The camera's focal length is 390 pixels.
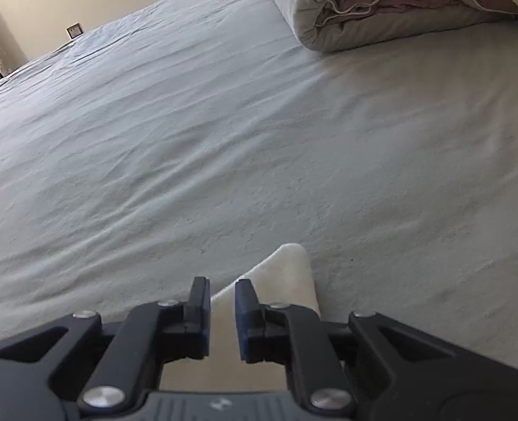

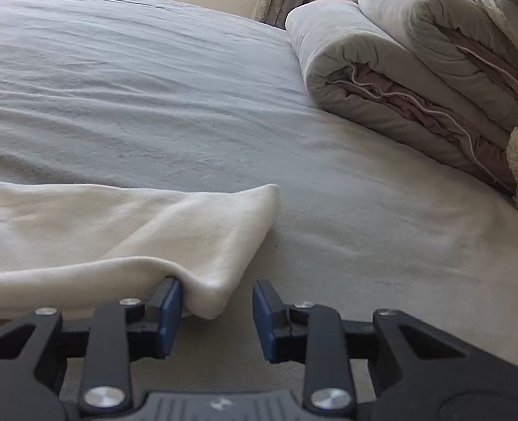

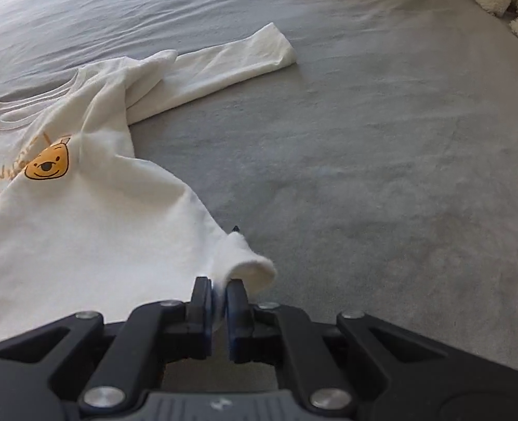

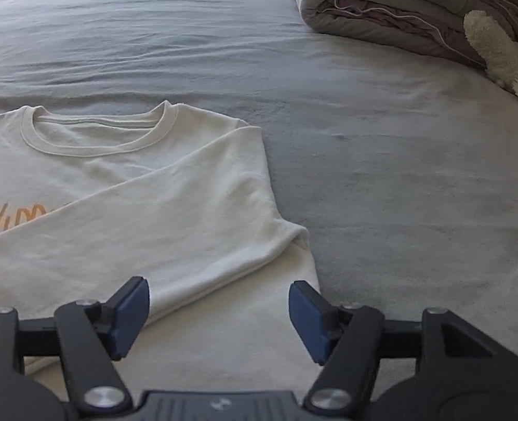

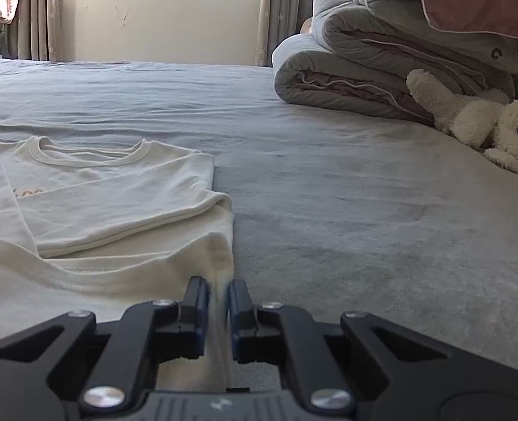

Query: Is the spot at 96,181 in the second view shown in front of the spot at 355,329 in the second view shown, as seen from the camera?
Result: no
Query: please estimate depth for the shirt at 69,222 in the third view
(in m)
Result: 0.25
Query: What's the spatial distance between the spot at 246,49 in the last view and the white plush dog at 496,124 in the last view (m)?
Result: 2.15
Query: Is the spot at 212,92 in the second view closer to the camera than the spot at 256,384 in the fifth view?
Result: no
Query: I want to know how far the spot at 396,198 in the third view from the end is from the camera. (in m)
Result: 0.30
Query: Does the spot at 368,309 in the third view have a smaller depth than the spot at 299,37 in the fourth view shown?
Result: yes
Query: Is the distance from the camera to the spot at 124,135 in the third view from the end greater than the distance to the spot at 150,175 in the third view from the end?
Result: yes
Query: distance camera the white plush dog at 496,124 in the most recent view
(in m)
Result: 0.59
